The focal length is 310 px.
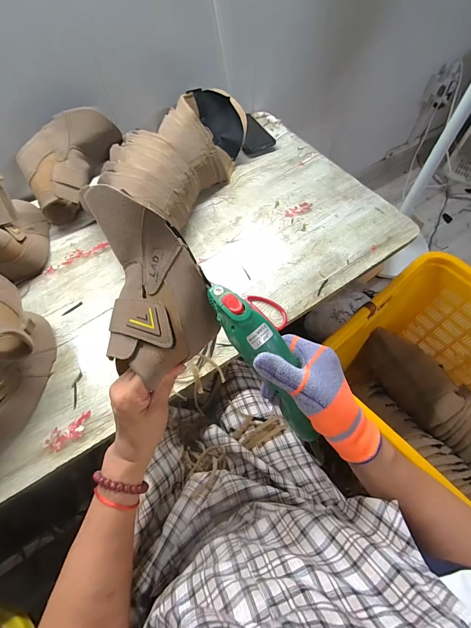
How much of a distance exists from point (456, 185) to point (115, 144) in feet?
5.642

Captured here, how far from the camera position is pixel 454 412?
87.4 centimetres

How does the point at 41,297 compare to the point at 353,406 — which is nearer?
the point at 353,406

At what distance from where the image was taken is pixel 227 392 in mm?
579

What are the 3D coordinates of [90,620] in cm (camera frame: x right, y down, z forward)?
(-13.1, 27.6, 28.2)

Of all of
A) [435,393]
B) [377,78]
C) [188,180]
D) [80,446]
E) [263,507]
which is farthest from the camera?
[377,78]

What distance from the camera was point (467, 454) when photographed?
0.859 metres

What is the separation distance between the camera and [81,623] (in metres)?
0.280

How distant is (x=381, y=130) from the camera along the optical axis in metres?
1.653

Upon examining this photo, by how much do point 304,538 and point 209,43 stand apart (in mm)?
967

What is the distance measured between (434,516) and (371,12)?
4.236ft

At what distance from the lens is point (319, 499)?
46.6 centimetres

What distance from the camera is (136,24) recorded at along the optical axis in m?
0.665

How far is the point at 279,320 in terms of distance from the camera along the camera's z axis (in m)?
0.581

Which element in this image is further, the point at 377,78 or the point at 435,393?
the point at 377,78

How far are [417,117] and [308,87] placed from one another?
77.0cm

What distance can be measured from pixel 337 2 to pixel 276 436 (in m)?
1.233

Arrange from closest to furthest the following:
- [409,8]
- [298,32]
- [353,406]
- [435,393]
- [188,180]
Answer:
[353,406] < [188,180] < [435,393] < [298,32] < [409,8]

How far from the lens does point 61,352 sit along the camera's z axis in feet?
1.821

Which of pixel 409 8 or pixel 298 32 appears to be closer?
pixel 298 32

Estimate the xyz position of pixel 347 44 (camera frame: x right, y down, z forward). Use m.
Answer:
(0.360, -0.863, 1.003)

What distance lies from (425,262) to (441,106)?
108.9cm

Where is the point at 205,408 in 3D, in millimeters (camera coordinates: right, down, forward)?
(-57, 178, 591)
